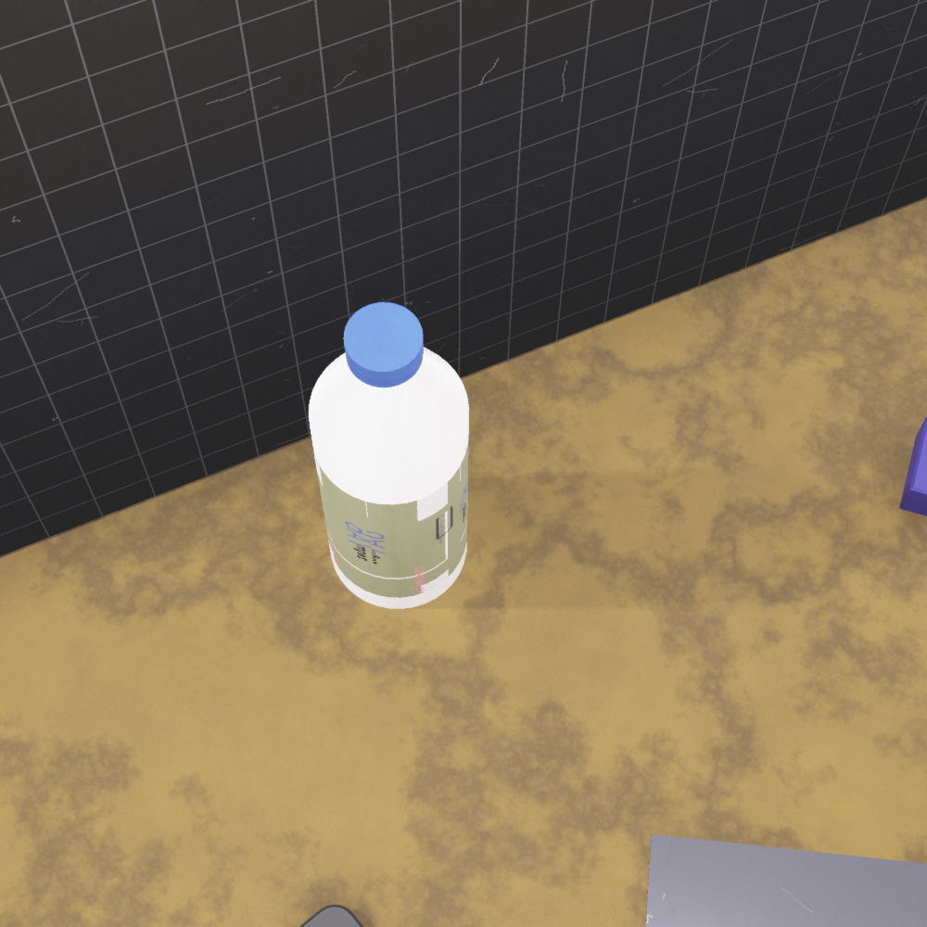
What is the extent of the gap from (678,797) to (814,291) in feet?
0.909

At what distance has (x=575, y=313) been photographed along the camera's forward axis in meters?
1.166

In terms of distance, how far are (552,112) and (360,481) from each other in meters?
0.303

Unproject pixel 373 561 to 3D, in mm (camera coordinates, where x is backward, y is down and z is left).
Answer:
(-807, 43, 40)

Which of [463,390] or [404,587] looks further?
[404,587]

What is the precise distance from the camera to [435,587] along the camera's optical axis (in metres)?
0.847

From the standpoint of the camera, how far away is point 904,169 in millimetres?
1184

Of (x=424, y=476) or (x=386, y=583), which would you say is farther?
(x=386, y=583)

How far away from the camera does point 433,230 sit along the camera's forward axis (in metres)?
1.003

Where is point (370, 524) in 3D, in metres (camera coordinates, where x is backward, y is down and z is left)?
(-0.769, 0.026, 0.039)

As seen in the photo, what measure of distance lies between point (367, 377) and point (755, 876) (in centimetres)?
29.6

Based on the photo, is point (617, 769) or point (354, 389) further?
point (617, 769)

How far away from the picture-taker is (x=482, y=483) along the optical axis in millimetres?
886

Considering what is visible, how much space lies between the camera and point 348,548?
0.809 meters

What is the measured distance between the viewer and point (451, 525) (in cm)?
79.9

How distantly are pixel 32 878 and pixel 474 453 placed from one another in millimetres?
286

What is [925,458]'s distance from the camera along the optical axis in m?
0.865

